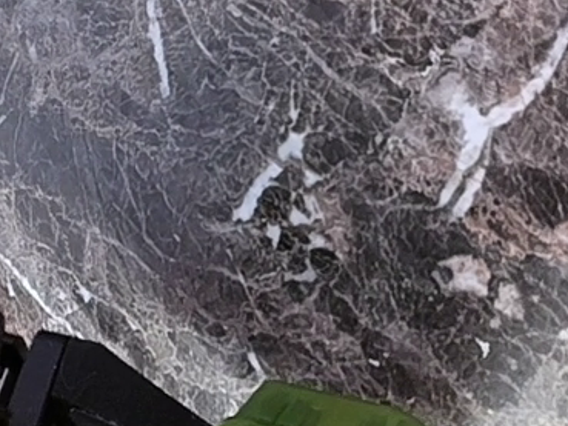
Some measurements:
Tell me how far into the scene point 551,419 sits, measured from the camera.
roughly 13.4 cm
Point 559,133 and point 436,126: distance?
roughly 3.5 cm
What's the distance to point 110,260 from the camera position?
roughly 21.9 cm
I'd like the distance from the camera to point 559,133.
roughly 12.6 cm
